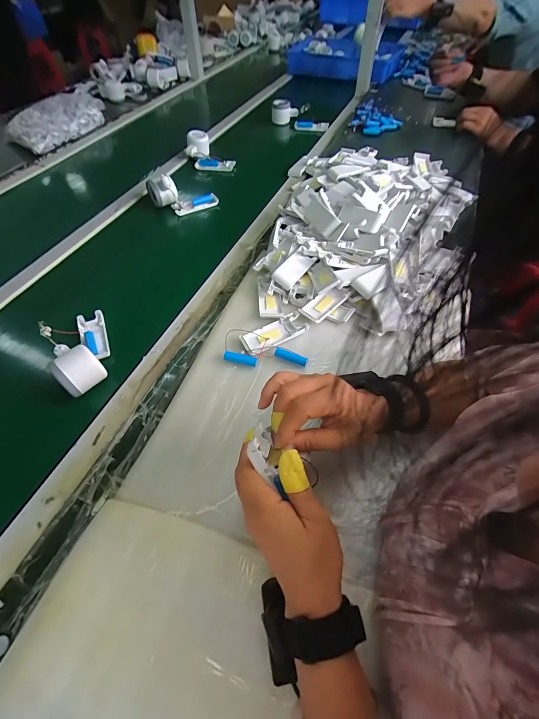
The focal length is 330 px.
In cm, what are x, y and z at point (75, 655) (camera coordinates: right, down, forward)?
(-17.2, 26.3, 28.9)

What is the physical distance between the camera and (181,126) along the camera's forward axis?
4.479ft

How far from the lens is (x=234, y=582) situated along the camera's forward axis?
1.060 feet

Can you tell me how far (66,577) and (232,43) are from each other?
6.873 ft

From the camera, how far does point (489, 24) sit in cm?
140.9

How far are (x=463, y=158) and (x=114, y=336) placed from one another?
1.281 m

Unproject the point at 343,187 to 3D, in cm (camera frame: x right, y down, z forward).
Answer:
(15.8, -36.9, 69.8)

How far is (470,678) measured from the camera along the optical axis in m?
0.191

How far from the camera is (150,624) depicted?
30.2 cm

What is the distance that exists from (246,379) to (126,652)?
31.1 cm

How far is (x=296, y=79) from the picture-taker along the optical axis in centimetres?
133.6

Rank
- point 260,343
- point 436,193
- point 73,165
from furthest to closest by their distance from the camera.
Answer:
point 73,165 > point 436,193 > point 260,343

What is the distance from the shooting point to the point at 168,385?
0.468 metres

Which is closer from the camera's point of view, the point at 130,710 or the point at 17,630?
the point at 130,710

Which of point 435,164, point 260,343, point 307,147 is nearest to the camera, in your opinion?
point 260,343

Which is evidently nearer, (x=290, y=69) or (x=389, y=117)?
(x=389, y=117)

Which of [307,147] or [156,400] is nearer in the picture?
[156,400]

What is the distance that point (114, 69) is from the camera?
123.2 centimetres

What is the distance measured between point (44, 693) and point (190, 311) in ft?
1.509

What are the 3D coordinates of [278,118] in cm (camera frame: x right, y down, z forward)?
(2.9, -76.1, 102.8)

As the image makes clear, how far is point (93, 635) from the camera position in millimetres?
297

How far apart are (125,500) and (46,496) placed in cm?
9.8

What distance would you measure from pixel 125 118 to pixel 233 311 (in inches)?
38.60
